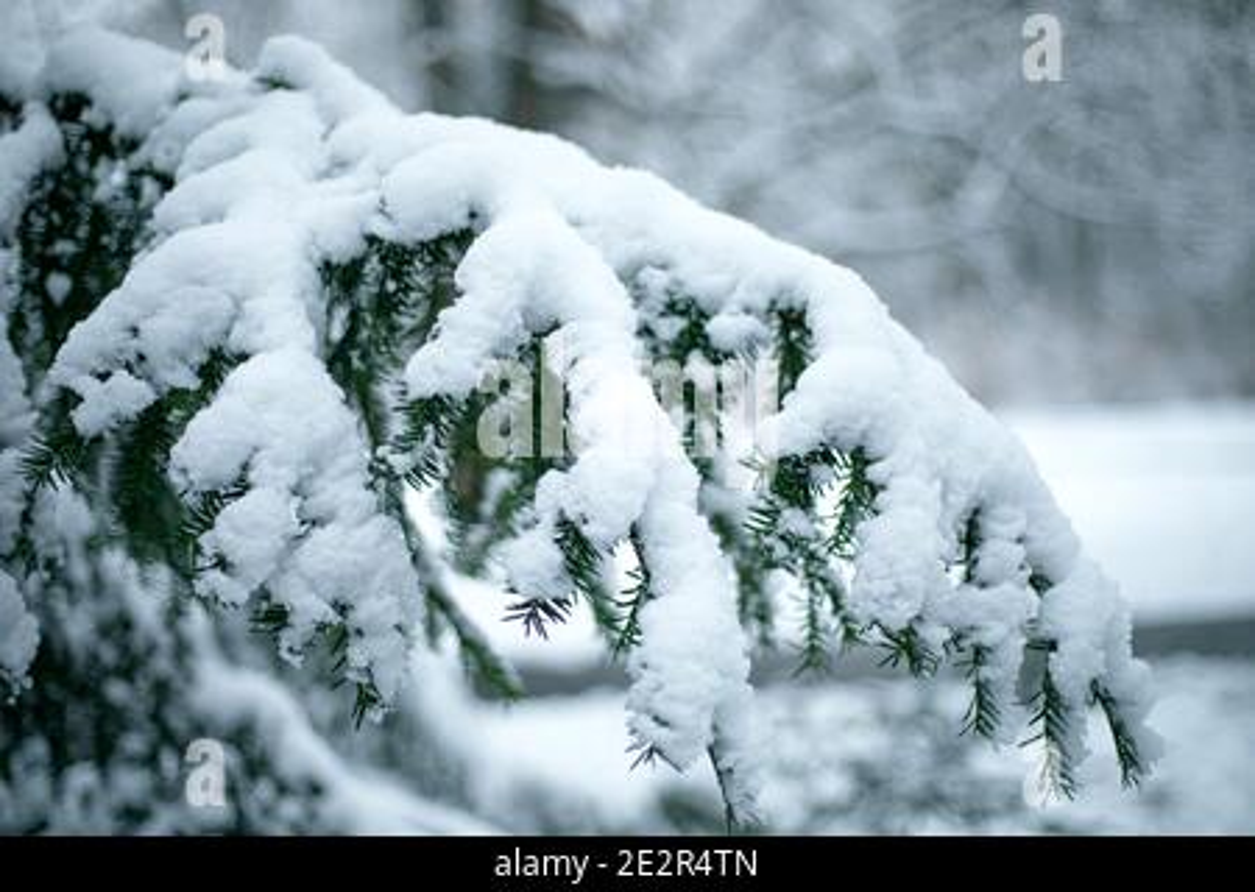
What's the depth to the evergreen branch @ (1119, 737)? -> 823 mm, roughly.
